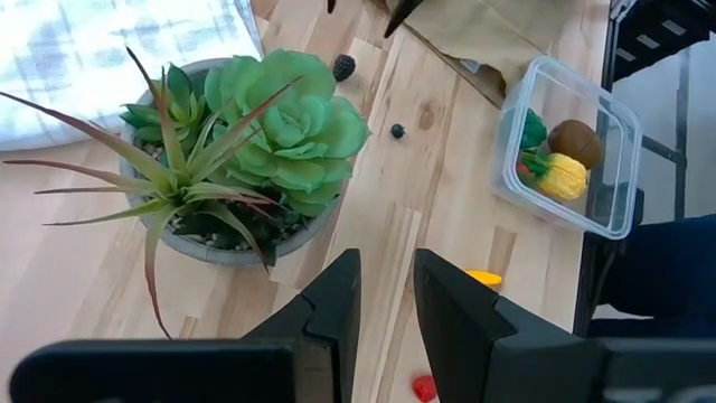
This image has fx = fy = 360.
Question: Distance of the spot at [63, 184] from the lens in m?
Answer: 0.292

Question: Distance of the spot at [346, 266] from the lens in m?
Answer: 0.091

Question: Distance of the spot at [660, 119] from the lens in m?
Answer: 1.980

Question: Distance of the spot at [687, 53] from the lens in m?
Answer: 2.183

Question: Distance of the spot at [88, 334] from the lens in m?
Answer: 0.280

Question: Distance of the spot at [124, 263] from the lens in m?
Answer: 0.296

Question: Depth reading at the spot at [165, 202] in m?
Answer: 0.177

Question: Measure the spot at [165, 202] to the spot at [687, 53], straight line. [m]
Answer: 3.035

